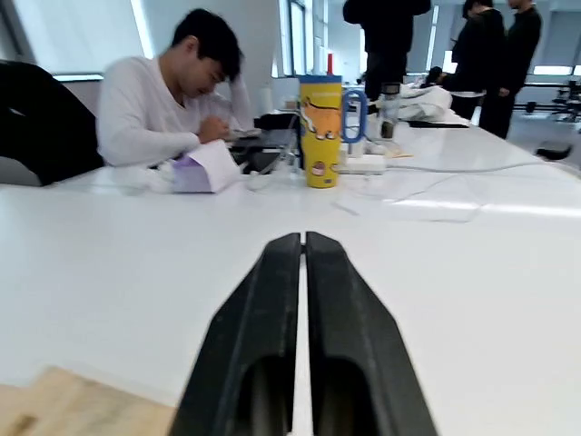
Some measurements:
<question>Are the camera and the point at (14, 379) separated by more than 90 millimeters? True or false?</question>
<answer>True</answer>
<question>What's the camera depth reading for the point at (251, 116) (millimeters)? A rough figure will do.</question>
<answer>1267 millimeters</answer>
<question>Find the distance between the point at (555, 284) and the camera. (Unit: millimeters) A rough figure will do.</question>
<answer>279 millimeters</answer>
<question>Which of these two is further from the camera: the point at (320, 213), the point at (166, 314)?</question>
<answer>The point at (320, 213)</answer>
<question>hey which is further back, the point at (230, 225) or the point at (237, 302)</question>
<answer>The point at (230, 225)</answer>
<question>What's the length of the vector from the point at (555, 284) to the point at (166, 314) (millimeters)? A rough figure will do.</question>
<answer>393 millimeters</answer>
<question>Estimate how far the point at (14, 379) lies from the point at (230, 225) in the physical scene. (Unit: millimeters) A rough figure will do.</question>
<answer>286 millimeters</answer>
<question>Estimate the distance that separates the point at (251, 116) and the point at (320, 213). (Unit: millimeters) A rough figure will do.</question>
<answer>974 millimeters</answer>
